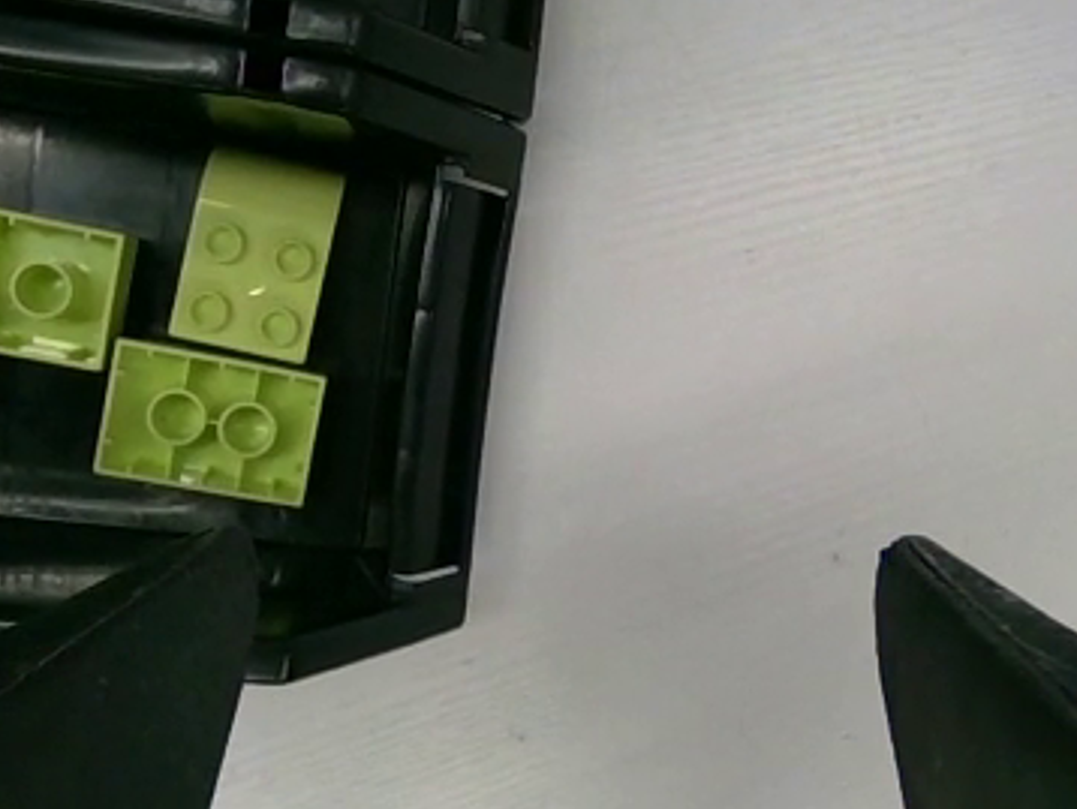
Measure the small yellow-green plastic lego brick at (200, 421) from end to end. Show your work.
True span: about 4.6 cm
Endpoints: (107, 405), (315, 442)
Span in pixels = sqrt((315 - 107)^2 + (442 - 405)^2) = 211 px
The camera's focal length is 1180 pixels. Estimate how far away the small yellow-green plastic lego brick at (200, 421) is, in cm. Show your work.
Distance from the camera = focal length * true span / span in pixels = 1180 * 4.6 / 211 = 25.7 cm
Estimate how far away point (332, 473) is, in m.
0.30
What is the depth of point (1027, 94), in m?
0.33
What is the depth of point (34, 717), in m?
0.09
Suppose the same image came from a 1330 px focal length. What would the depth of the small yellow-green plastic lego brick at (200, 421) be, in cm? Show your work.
Distance from the camera = focal length * true span / span in pixels = 1330 * 4.6 / 211 = 29.0 cm
